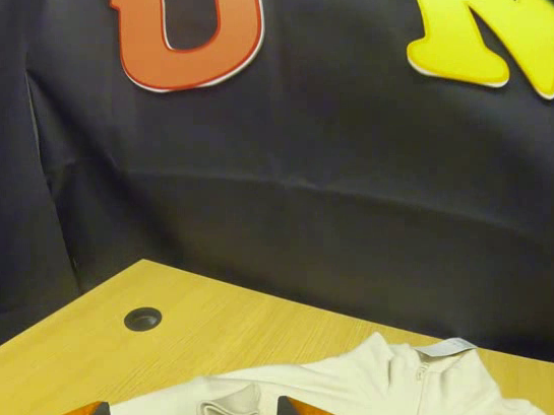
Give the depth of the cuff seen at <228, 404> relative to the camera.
224 mm
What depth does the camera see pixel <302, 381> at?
301 mm
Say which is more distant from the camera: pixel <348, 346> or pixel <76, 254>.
Pixel <76, 254>
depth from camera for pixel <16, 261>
576 mm
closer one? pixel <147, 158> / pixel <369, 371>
Pixel <369, 371>
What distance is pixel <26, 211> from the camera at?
585 mm
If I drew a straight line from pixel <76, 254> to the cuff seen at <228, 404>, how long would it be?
685 mm
